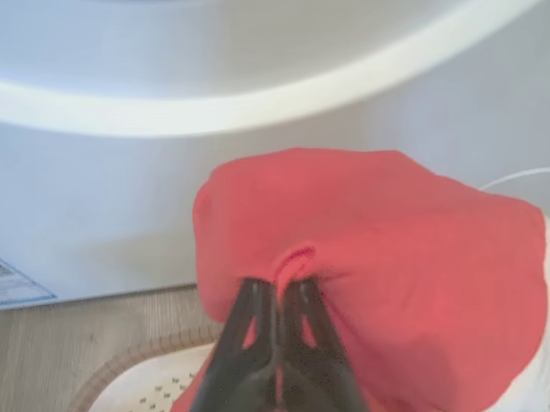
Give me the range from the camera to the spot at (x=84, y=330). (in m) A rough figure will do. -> 0.53 m
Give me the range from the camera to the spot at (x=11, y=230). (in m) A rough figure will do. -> 0.39 m
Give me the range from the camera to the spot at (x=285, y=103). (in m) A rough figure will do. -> 0.29 m
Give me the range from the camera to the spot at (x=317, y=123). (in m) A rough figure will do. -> 0.30 m
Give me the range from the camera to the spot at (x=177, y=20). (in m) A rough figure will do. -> 0.25 m
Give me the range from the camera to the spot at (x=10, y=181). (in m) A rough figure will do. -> 0.33 m
